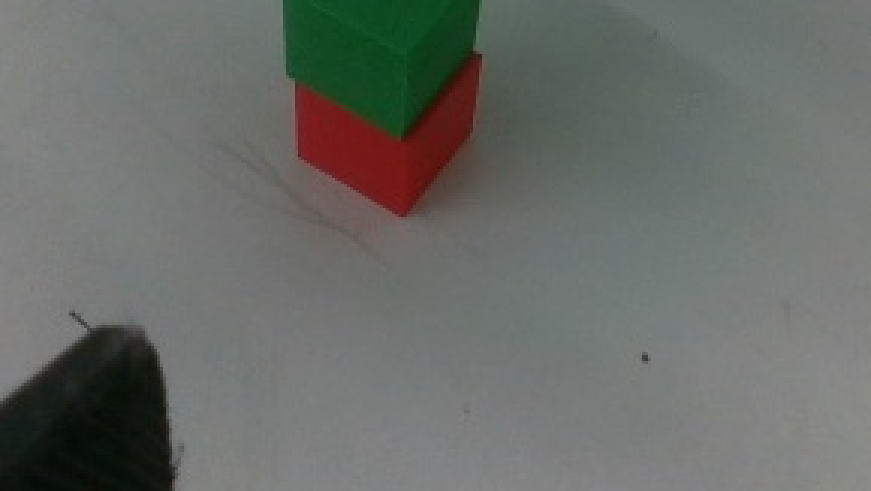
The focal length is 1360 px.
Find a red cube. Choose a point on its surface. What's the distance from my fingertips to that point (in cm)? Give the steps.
Where the fingertips would meet: pixel (570, 431), depth ≈ 11.9 cm
Red cube: pixel (390, 164), depth ≈ 49.4 cm
Ahead = object depth - fingertip depth = 49.4 - 11.9 = 37.5 cm
Right of the fingertips ≈ -4.2 cm
Down from the fingertips ≈ 0.4 cm
Distance = √(ahead² + right² + down²) = √(37.5² + (-4.2)² + 0.4²) = 37.7 cm
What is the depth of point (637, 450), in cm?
47.0
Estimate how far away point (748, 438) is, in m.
0.478
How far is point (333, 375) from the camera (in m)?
0.473
